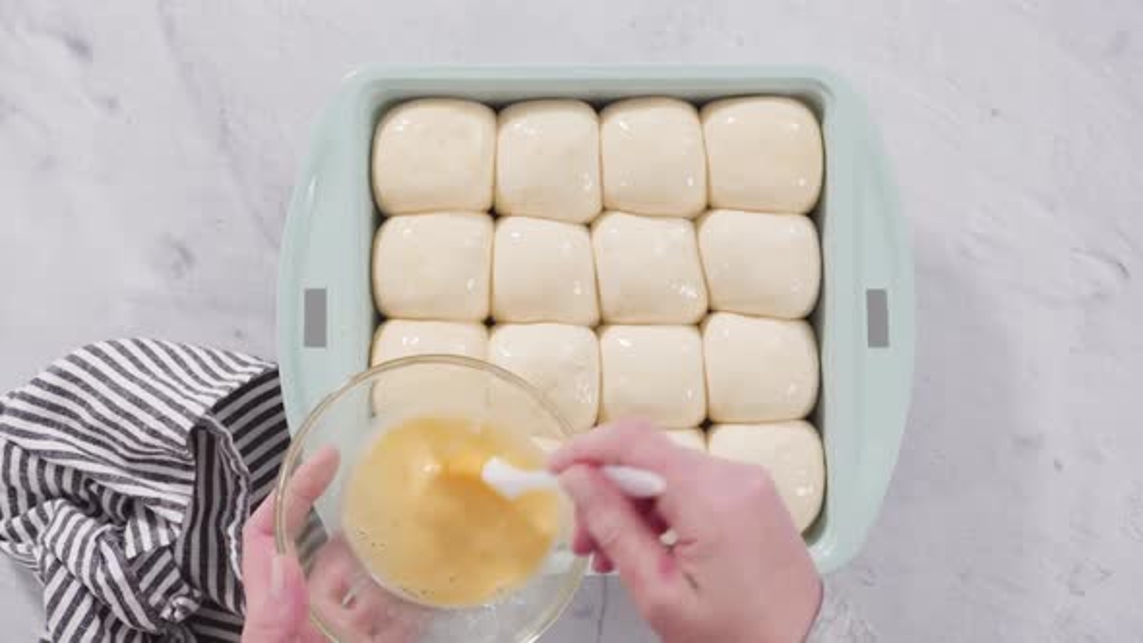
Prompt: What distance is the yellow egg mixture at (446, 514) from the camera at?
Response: 24.2 inches.

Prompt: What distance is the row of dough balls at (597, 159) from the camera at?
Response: 29.7 inches.

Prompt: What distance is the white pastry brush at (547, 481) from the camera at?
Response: 23.7 inches.

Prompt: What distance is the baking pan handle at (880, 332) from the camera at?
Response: 29.3 inches.

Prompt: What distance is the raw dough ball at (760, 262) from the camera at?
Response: 29.6 inches.

